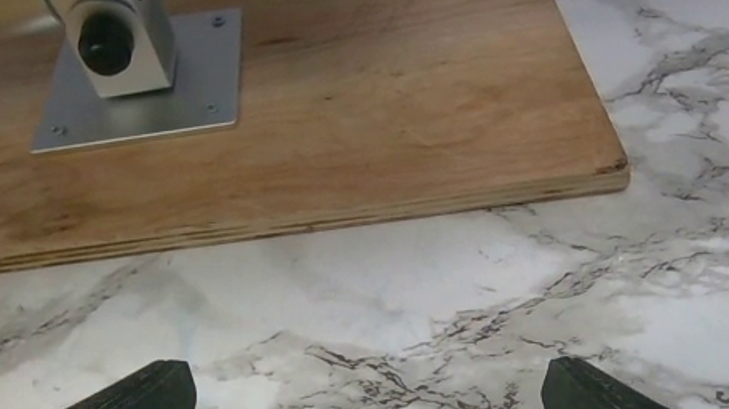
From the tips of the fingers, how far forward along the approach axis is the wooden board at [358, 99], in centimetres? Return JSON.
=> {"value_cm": 18.5}
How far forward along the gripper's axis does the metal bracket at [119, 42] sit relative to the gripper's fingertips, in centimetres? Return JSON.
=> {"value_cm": 18.1}
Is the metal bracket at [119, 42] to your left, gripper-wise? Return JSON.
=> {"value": true}
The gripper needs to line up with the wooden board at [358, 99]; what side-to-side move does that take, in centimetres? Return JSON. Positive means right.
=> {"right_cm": -0.9}
